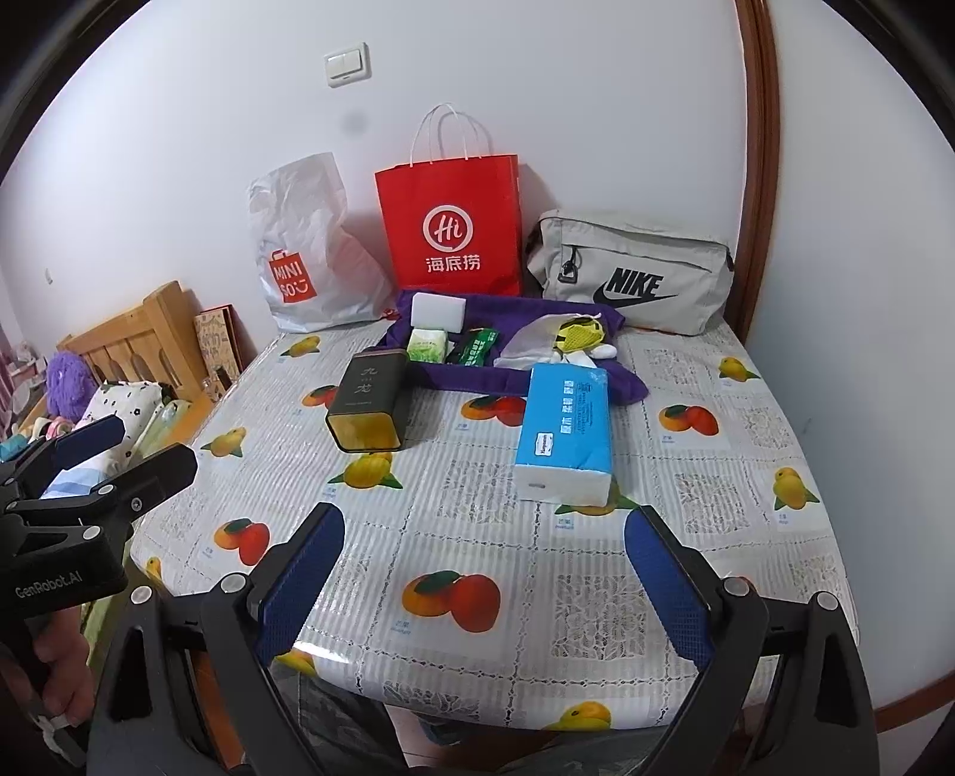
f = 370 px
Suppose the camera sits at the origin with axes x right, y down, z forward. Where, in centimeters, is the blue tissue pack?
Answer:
[6.7, 5.1, 31.5]
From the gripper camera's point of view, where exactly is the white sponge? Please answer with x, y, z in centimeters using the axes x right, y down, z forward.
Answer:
[-8.1, -14.7, 55.5]
